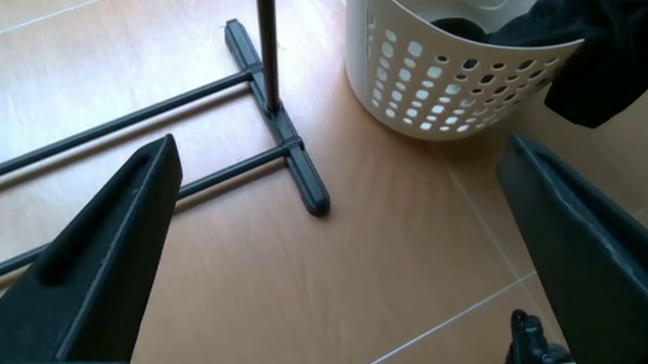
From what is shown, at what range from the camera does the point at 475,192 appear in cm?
73.9

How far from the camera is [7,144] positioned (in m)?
0.69

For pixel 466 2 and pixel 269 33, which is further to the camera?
pixel 466 2

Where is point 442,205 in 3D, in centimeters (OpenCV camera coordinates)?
(18.9, 3.7, 72.6)

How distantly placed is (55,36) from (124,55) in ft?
0.42

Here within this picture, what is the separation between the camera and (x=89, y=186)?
2.233ft

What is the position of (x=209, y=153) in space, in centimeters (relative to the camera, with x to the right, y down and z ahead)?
(-18.5, -4.7, 71.6)

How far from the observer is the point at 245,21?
0.80 m

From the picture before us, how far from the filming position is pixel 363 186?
2.373ft

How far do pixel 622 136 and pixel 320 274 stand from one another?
1.936ft

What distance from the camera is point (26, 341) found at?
4.34 inches

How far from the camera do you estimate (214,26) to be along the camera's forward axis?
793mm

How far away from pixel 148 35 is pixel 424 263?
0.61 m

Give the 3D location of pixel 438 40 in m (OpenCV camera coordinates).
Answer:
(0.124, -0.154, 0.485)

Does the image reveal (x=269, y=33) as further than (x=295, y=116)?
No

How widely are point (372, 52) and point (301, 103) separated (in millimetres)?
205

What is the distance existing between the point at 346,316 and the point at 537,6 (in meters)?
0.50

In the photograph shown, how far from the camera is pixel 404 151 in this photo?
0.75m

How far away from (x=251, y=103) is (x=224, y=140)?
0.08m

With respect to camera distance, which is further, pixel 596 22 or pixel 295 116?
pixel 295 116

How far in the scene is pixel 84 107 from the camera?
720 mm
